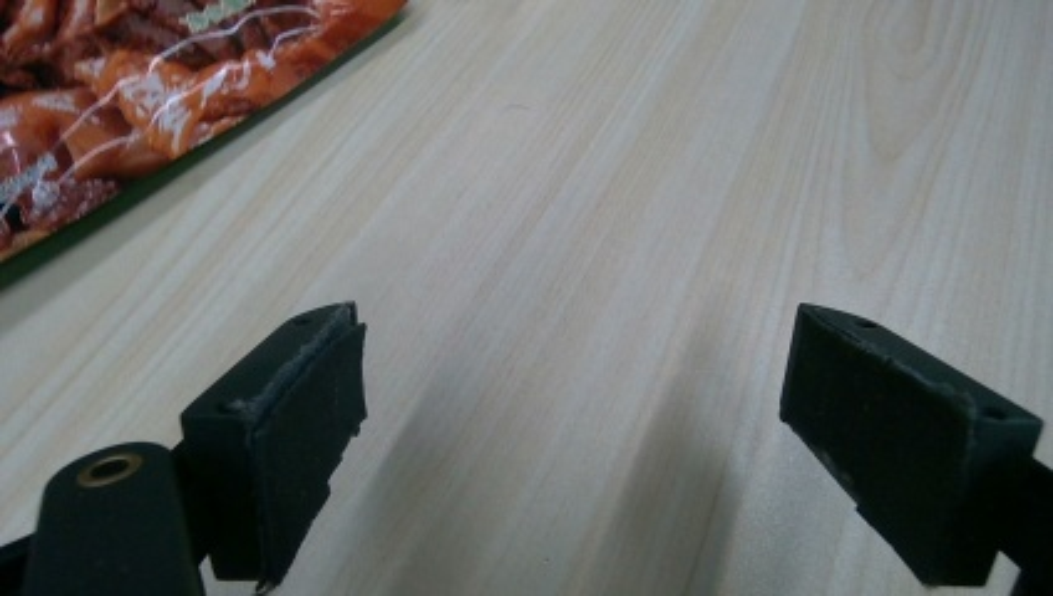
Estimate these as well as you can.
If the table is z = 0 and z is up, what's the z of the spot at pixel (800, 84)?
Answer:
The spot at pixel (800, 84) is 0.0 centimetres above the table.
